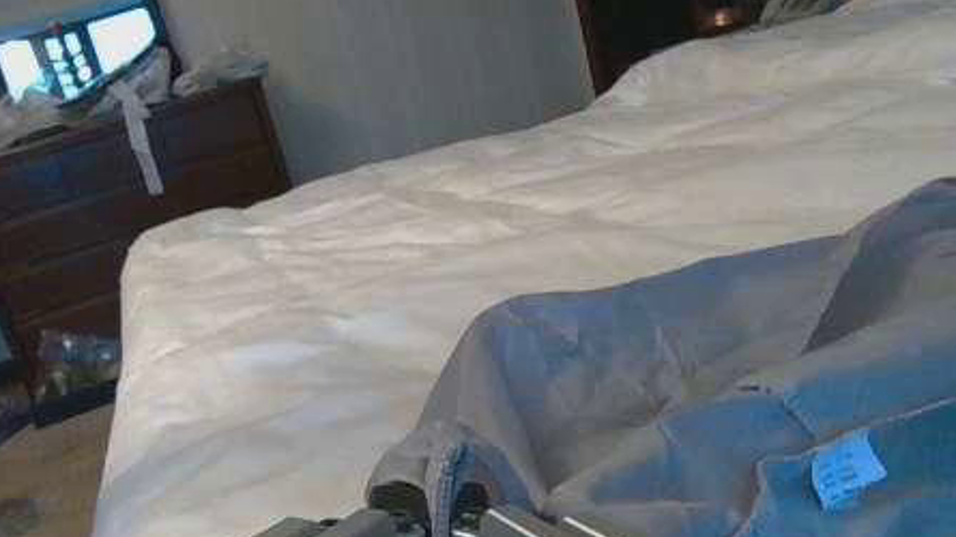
- the fabric at (293, 325) depth (cm): 77
